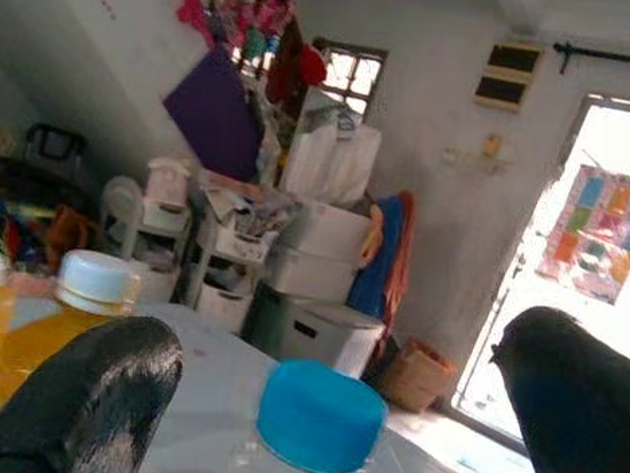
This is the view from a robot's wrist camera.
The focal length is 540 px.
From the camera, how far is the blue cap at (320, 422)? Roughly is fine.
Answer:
12 centimetres
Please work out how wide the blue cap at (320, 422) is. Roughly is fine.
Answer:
3 centimetres
